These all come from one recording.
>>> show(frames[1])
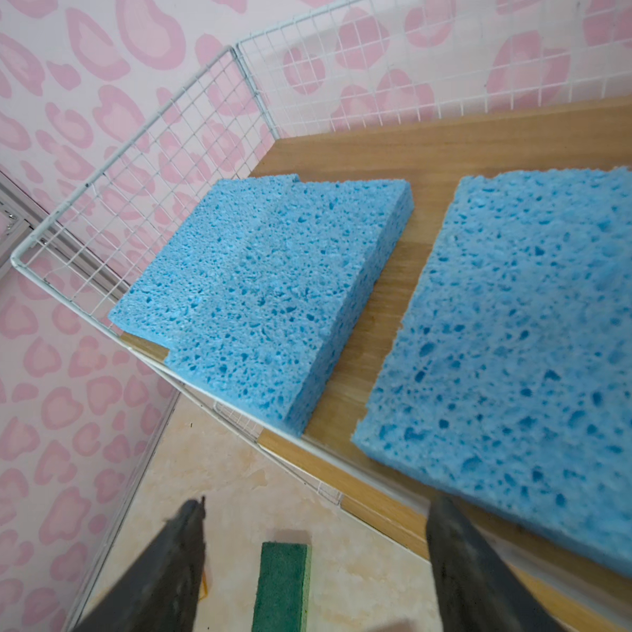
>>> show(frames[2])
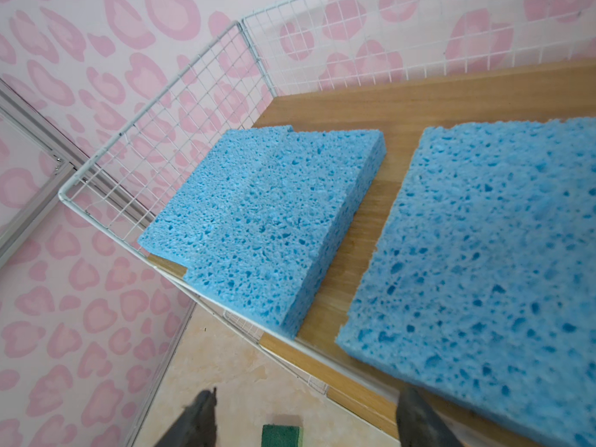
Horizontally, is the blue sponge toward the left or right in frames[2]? right
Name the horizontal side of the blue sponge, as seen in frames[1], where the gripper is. left
